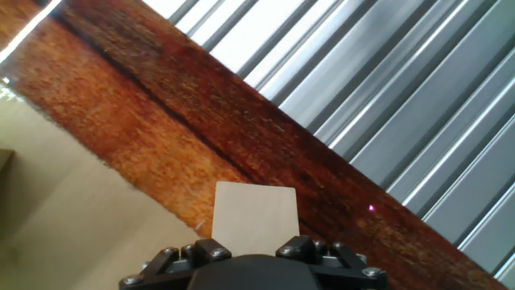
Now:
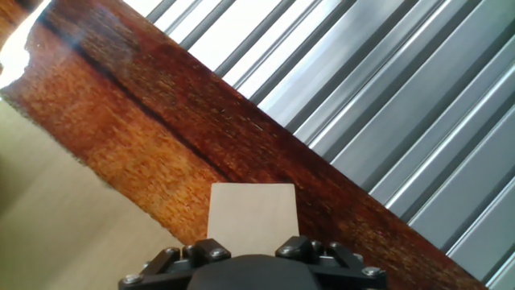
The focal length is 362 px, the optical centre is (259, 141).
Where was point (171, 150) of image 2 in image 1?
[195, 151]
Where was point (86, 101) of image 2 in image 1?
[109, 103]
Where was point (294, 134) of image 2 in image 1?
[315, 134]
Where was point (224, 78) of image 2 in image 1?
[245, 80]
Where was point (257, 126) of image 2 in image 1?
[278, 128]
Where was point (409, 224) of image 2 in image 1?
[424, 220]
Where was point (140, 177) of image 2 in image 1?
[164, 178]
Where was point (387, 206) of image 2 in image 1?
[403, 204]
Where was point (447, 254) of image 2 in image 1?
[459, 248]
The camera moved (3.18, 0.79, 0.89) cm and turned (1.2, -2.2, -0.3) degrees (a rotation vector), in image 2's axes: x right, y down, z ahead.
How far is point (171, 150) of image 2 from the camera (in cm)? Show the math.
In image 1: (195, 151)
Lens distortion: small
Corrected for the turn = (195, 151) rotated by (-1.2, 2.2, 0.3) degrees = (209, 158)
Parallax in x = 209 - 171 = 38 px
Pixels from centre = 209 - 259 = -50 px
Depth = (focal length × move right - pixels from centre × move ahead) / parallax = (362 × 3.18 - (-50) × 0.89) / 38 = (1151.16 - (-44.5)) / 38 = 1195.66 / 38 = 31.5 cm
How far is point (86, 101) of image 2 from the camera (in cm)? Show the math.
In image 1: (109, 103)
Lens distortion: small
Corrected for the turn = (109, 103) rotated by (-1.2, 2.2, 0.3) degrees = (125, 110)
Parallax in x = 125 - 86 = 39 px
Pixels from centre = 125 - 259 = -134 px
Depth = (focal length × move right - pixels from centre × move ahead) / parallax = (362 × 3.18 - (-134) × 0.89) / 39 = (1151.16 - (-119.26)) / 39 = 1270.42 / 39 = 32.6 cm
